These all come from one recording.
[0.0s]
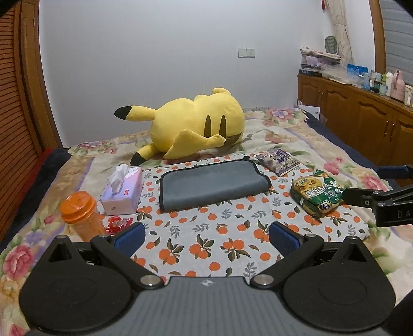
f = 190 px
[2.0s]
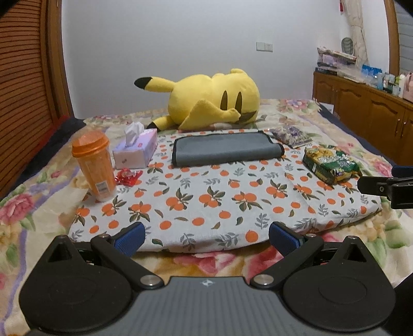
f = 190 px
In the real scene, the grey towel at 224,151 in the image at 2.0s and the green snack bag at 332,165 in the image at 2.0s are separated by 10.8 inches, point to point.
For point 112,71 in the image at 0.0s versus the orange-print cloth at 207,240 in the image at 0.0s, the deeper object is point 112,71 in the image at 0.0s.
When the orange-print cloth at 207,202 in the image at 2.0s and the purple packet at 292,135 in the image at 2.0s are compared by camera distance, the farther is the purple packet.
